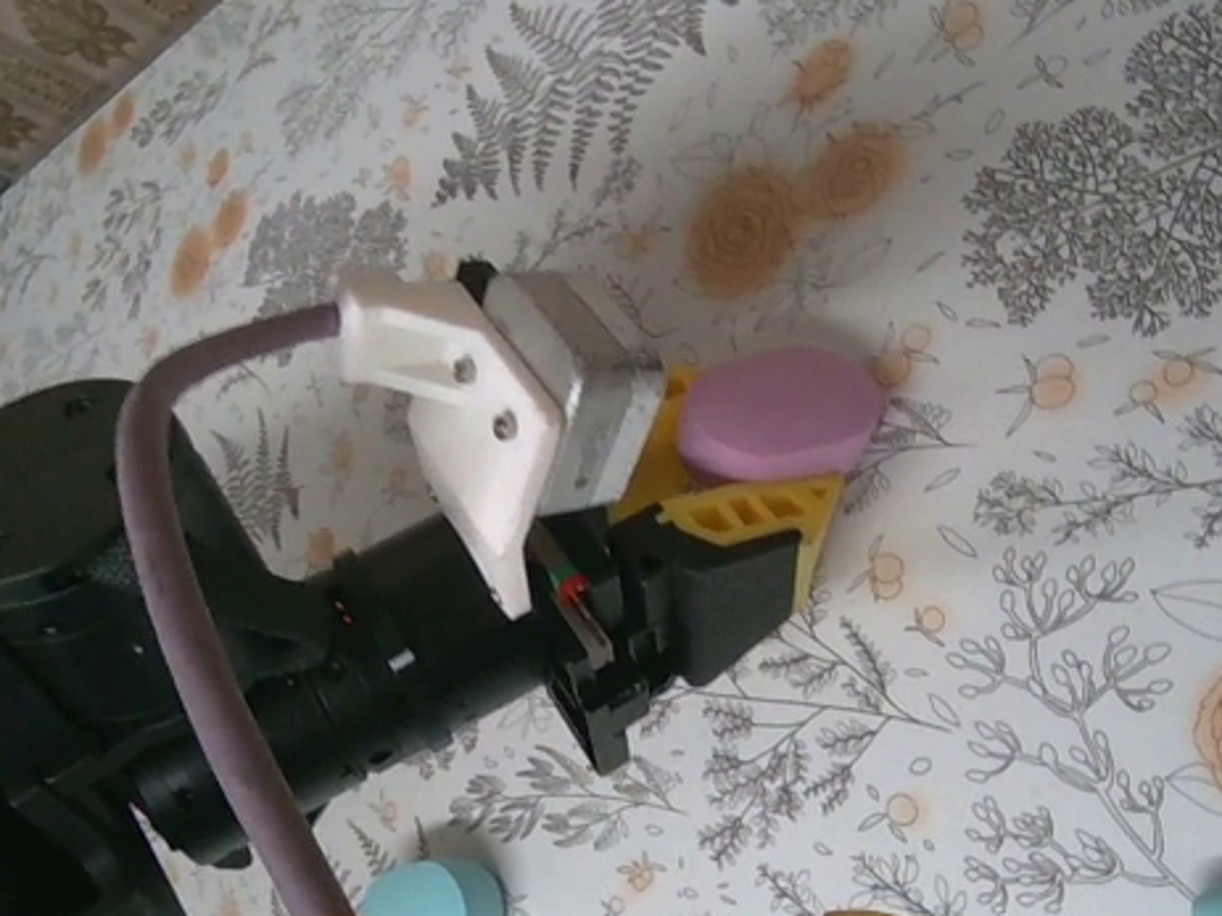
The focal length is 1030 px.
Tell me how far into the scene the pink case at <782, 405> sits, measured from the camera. The camera is 0.294 m from the pink case at <782, 405>.
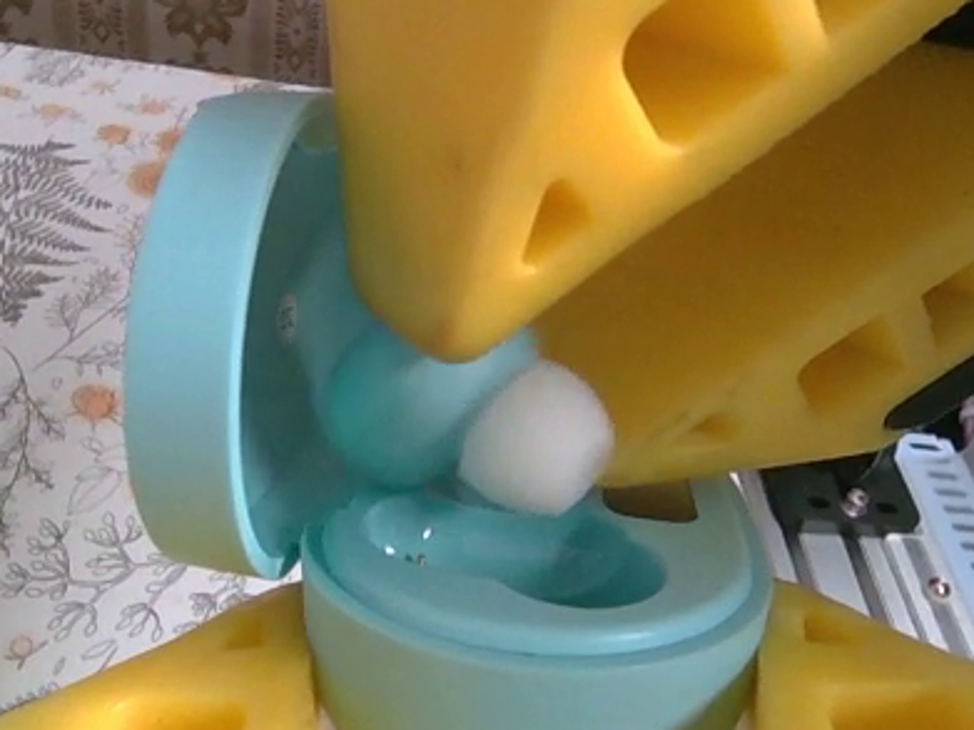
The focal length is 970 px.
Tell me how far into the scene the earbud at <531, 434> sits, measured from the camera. The camera is 0.076 m from the earbud at <531, 434>.
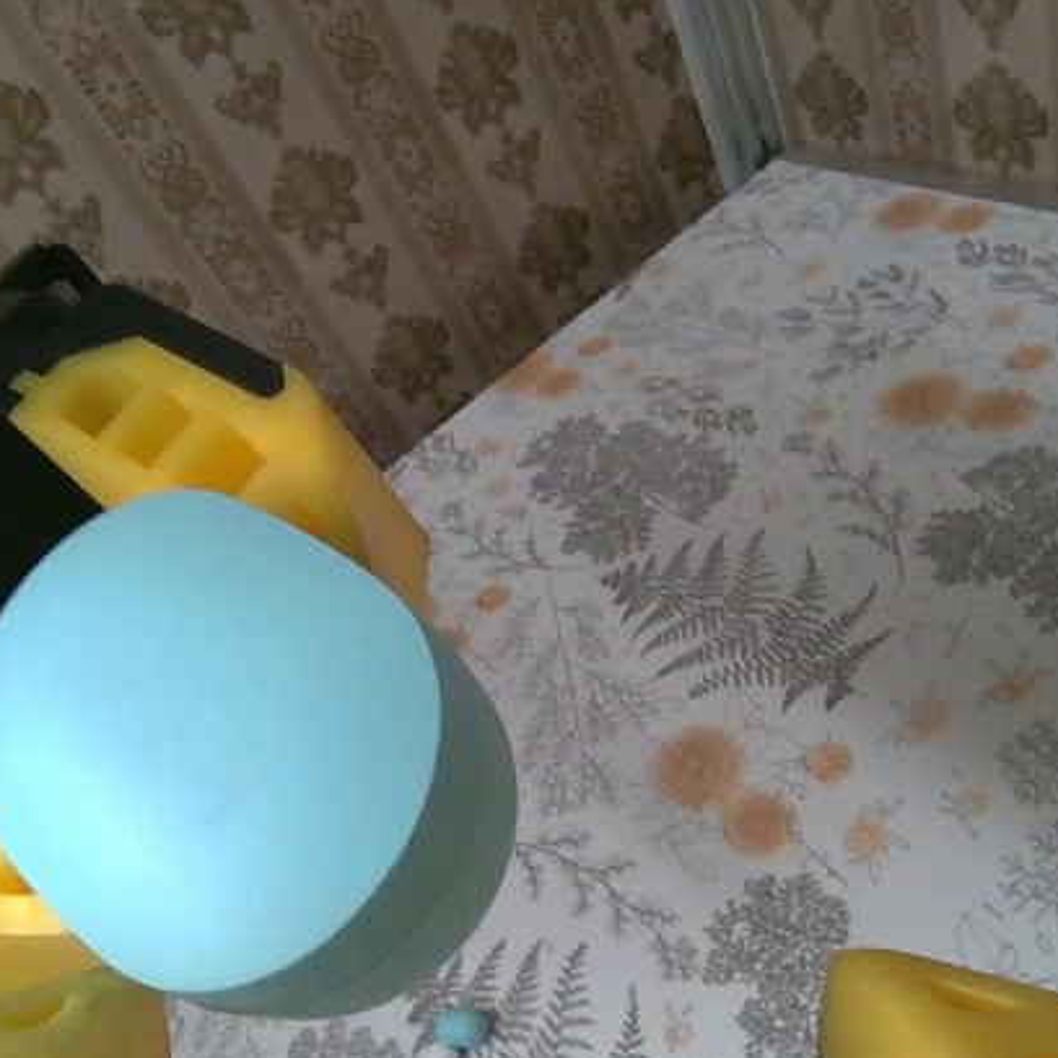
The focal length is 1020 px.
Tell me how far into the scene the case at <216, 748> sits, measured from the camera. The camera is 0.086 m from the case at <216, 748>.
